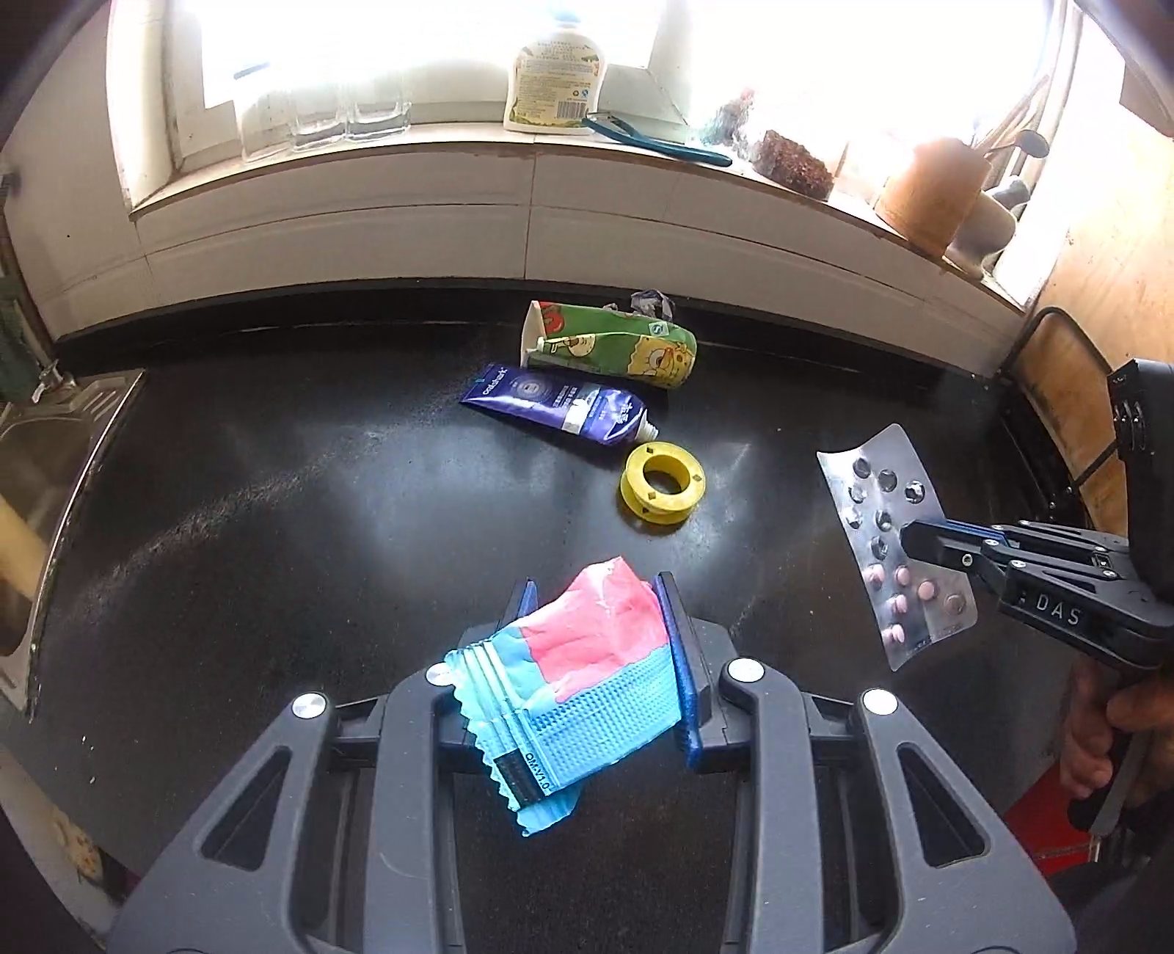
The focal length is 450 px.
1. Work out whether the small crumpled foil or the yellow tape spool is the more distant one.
the small crumpled foil
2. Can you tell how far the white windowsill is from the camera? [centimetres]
roughly 28.2 centimeters
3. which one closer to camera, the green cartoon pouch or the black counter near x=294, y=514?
the black counter
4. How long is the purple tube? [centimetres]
roughly 14.7 centimeters
